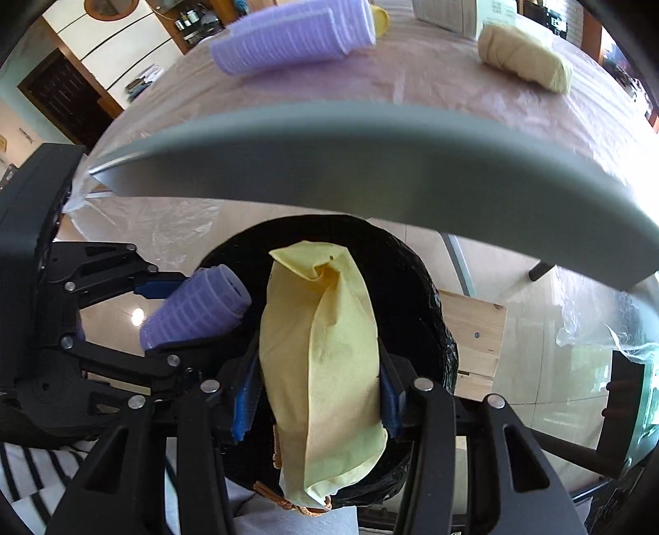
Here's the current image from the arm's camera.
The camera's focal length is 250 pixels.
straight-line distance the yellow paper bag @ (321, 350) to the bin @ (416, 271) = 9.8 centimetres
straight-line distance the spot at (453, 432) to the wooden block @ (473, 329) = 36.6 centimetres
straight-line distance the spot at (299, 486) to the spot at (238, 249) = 19.1 centimetres
